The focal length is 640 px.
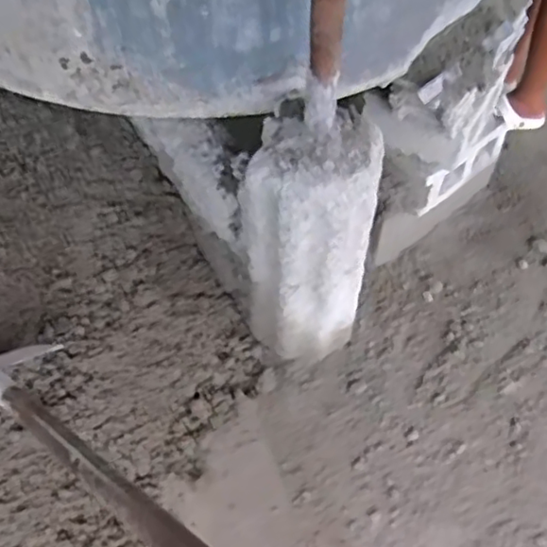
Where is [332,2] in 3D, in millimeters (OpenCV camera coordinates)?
(67, -310, 722)

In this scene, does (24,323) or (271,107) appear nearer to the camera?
(271,107)

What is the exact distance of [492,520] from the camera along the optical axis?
1195mm

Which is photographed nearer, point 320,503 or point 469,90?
point 469,90

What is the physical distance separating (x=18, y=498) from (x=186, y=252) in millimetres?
544

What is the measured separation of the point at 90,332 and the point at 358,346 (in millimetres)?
553

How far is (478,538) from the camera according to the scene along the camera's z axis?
3.864 feet

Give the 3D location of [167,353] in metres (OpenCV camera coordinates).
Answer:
(-0.210, 0.160, 1.280)

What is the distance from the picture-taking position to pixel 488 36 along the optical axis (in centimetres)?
110.3

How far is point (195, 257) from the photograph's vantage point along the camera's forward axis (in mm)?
1343

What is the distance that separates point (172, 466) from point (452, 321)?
0.683 metres

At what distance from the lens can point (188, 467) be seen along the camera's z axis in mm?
1249

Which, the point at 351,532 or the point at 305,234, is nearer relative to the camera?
the point at 305,234

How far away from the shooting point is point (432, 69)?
1060 millimetres

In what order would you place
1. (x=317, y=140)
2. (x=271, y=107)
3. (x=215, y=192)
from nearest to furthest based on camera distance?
(x=317, y=140), (x=271, y=107), (x=215, y=192)

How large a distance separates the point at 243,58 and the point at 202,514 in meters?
0.841

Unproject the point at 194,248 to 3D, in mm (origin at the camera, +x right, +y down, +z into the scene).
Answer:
(-166, -52, 1343)

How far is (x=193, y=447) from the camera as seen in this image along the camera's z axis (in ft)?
4.146

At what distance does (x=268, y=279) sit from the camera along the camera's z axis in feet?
3.678

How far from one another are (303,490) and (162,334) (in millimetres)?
411

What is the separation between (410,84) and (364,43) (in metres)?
0.141

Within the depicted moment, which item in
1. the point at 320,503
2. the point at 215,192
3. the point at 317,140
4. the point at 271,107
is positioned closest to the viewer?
the point at 317,140

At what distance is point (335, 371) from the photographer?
4.444 feet
